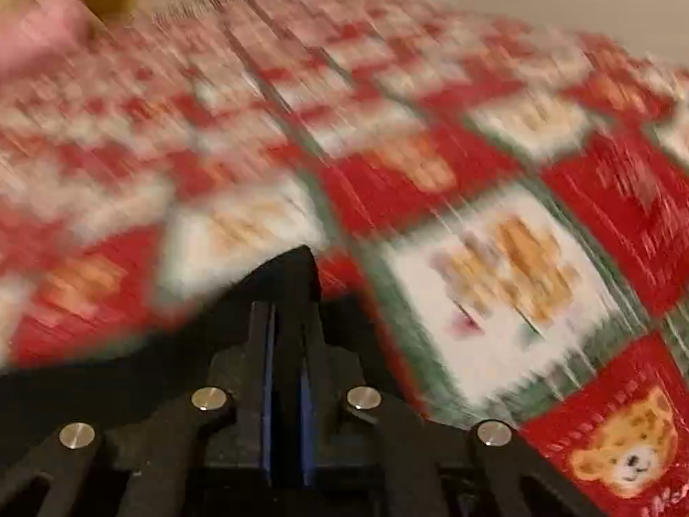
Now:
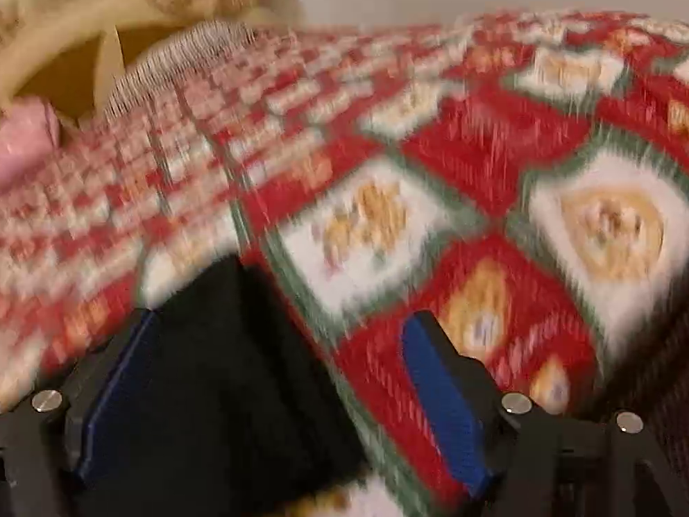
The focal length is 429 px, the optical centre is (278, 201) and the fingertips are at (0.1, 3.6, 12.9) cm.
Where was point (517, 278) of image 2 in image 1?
[679, 405]
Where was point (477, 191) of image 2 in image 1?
[640, 273]
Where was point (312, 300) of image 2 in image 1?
[437, 365]
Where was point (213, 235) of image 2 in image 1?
[275, 210]
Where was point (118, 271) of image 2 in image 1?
[136, 216]
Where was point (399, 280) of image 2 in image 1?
[552, 366]
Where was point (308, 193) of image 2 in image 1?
[421, 199]
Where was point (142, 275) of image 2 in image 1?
[170, 234]
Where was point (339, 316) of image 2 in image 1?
[476, 398]
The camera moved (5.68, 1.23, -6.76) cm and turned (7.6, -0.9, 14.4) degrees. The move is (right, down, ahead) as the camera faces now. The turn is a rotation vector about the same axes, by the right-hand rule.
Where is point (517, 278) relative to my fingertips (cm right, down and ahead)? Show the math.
In image 1: (679, 405)
Lens distortion: too large to triangulate
Estimated depth ≈ 13.8 cm
Right of the camera ≈ 8.8 cm
Down from the camera ≈ 2.8 cm
Offset = (right, down, depth) - fingertips = (8.8, 2.8, 13.8) - (0.1, 3.6, 12.9) = (8.7, -0.8, 0.9) cm
Would the fingertips close on that exact spot? no
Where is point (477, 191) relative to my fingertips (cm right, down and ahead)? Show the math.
In image 1: (640, 273)
Lens distortion: too large to triangulate
Estimated depth ≈ 18.9 cm
Right of the camera ≈ 9.5 cm
Down from the camera ≈ -0.5 cm
Offset = (right, down, depth) - fingertips = (9.5, -0.5, 18.9) - (0.1, 3.6, 12.9) = (9.4, -4.1, 6.0) cm
Would the fingertips close on that exact spot? no
